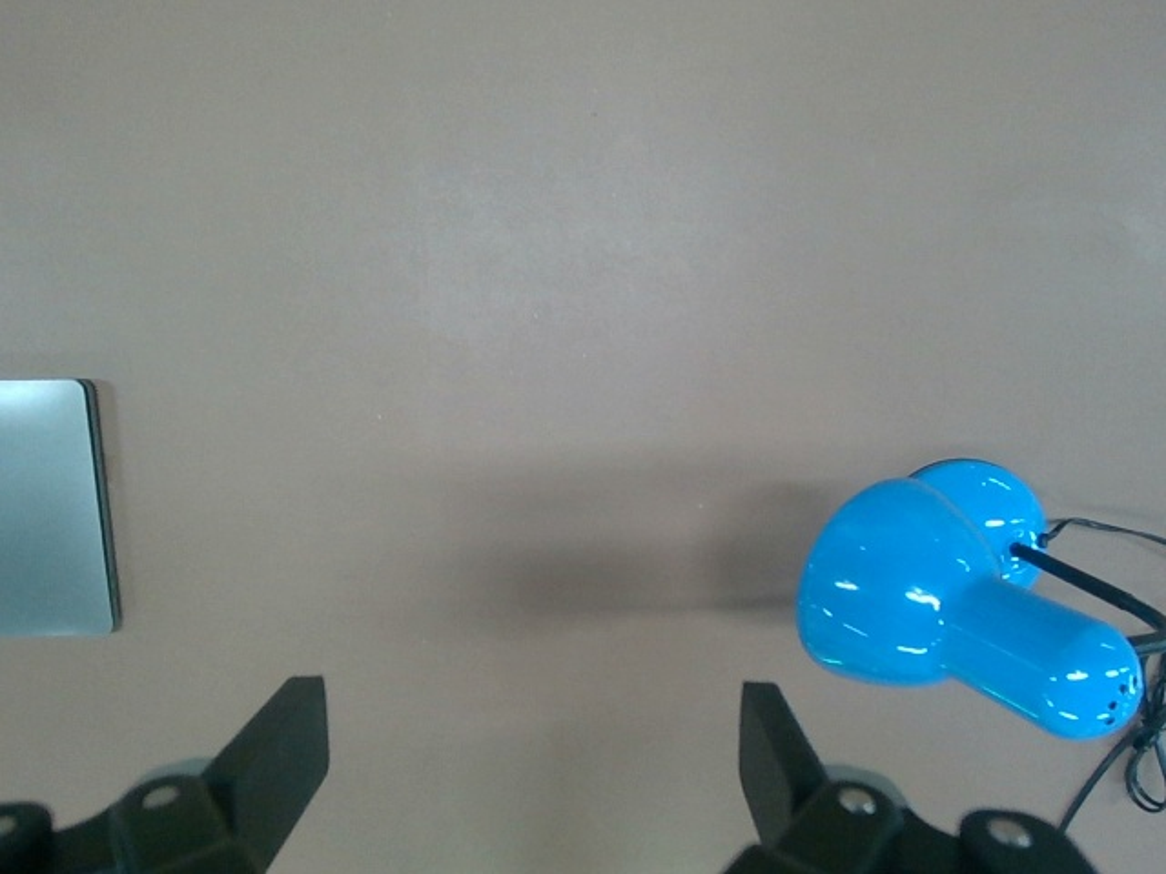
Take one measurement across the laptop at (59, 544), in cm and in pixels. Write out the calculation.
Physical size ≈ 21.1 cm
Edge pixels: (59, 379), (59, 634)
Apparent size = 634 - 379 = 255 px
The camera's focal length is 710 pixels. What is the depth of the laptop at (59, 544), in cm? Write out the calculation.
Distance from the camera = focal length · physical size / apparent size = 710 · 21.1 / 255 = 58.7 cm
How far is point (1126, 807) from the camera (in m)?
0.613
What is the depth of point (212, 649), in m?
0.590
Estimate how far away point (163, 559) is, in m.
0.578
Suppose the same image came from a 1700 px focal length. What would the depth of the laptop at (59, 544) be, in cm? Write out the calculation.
Distance from the camera = focal length · physical size / apparent size = 1700 · 21.1 / 255 = 140.7 cm
